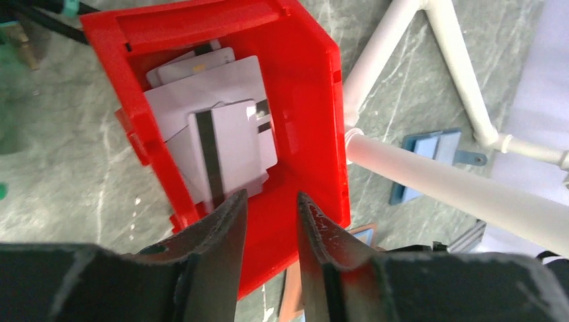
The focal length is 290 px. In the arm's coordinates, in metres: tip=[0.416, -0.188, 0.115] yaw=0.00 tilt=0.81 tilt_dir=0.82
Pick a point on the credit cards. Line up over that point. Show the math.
Credit cards: at (228, 127)
Spot straight below the gripper: (206, 153)
Gap right in the image ≈ 0.019 m
Gap up in the image ≈ 0.018 m
Image right, in the arm's axes = (cos(yaw), sin(yaw)) = (cos(0.00), sin(0.00)) = (1.000, 0.000)
Image up, in the arm's axes = (-sin(yaw), cos(yaw)) = (0.000, 1.000)
Move = gap right × image right + gap up × image up = 0.019 × (1.000, 0.000) + 0.018 × (0.000, 1.000) = (0.019, 0.018) m
Goal = tip + move = (0.416, -0.188) + (0.019, 0.018) = (0.435, -0.170) m
Distance to move = √(0.019² + 0.018²) = 0.026 m
Lined up already (within 0.02 m)? 0.026 ≥ 0.02, so no
